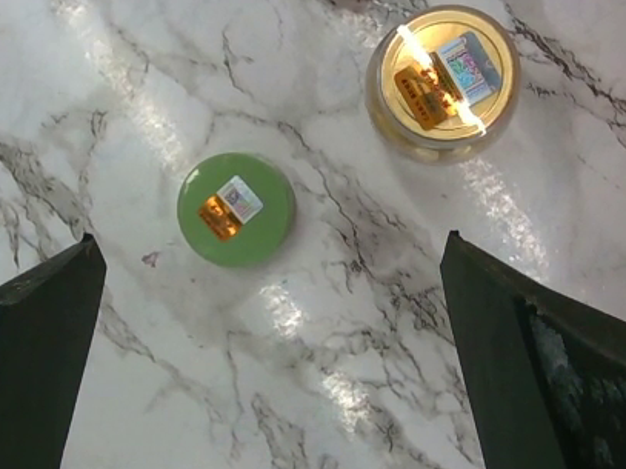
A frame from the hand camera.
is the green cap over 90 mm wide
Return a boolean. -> False
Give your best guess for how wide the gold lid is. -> 38 mm.
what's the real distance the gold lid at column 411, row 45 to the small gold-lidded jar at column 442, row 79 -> 13 mm.
